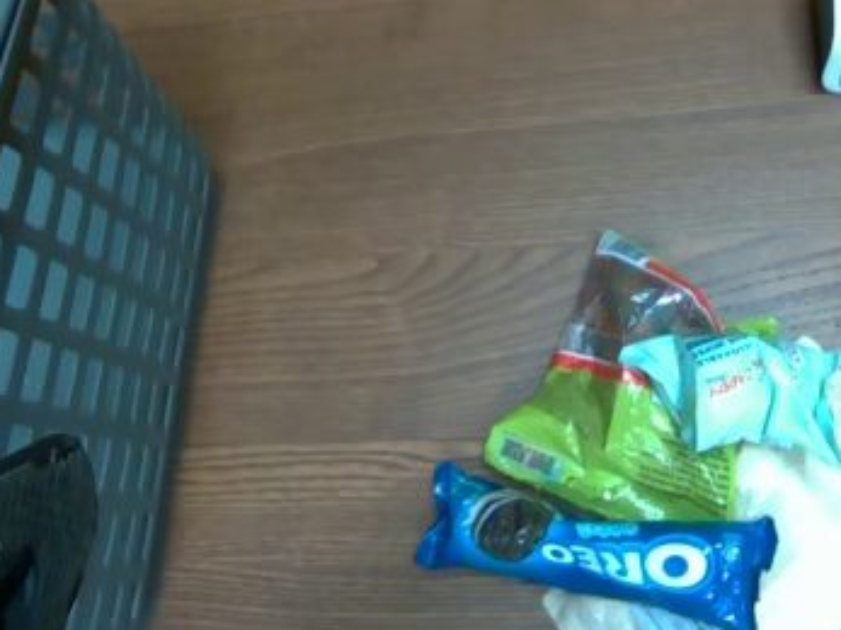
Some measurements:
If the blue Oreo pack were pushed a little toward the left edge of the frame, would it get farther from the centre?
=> no
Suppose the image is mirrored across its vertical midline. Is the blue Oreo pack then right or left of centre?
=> left
